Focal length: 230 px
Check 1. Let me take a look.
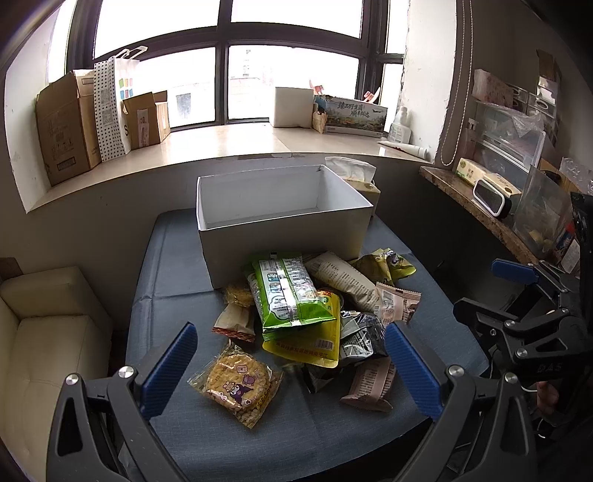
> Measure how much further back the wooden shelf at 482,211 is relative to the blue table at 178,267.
64 mm
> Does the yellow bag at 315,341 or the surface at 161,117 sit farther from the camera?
the surface at 161,117
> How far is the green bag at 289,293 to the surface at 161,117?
871 mm
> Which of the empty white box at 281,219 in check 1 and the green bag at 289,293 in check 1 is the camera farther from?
the empty white box
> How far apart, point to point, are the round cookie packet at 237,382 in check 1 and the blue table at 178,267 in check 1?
256 mm
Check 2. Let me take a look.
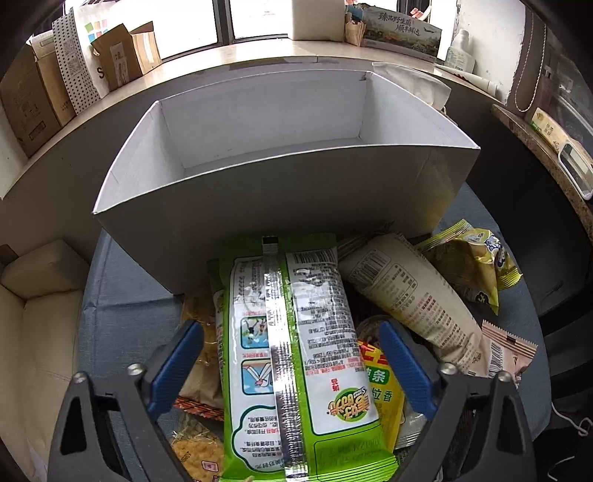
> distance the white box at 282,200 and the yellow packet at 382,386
122 mm
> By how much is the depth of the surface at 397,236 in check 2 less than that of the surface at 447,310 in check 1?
194 mm
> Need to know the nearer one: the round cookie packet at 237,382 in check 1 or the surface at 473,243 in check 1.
the round cookie packet at 237,382 in check 1
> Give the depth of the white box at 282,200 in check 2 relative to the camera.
133 mm
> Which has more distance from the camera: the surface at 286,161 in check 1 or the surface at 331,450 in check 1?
the surface at 286,161 in check 1
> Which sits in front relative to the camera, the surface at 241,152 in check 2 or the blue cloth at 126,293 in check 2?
the blue cloth at 126,293 in check 2
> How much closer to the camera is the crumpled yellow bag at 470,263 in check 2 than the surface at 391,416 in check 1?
67 mm
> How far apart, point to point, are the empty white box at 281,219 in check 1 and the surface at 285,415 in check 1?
265 mm
